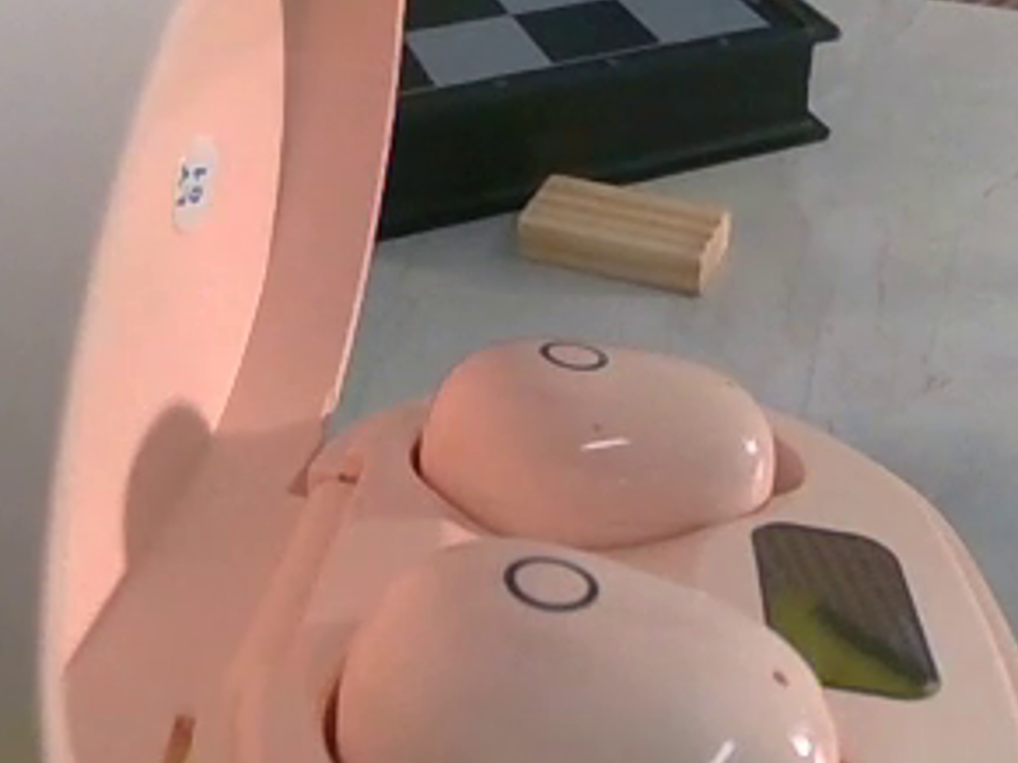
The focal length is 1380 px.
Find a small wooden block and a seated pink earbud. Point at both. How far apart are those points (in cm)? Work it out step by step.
Small wooden block: pixel (627, 236), depth ≈ 41.6 cm
Seated pink earbud: pixel (550, 708), depth ≈ 5.3 cm
Gap in the image plane ≈ 2.0 cm
Depth gap = 41.6 - 5.3 = 36.3 cm
Straight-line distance = √(gap in the image plane² + depth gap²) = √(2.0² + 36.3²) = 36.4 cm
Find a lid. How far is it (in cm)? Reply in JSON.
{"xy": [92, 271], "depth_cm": 4.3}
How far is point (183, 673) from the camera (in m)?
0.063
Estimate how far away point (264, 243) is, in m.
0.090
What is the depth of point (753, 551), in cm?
7.4
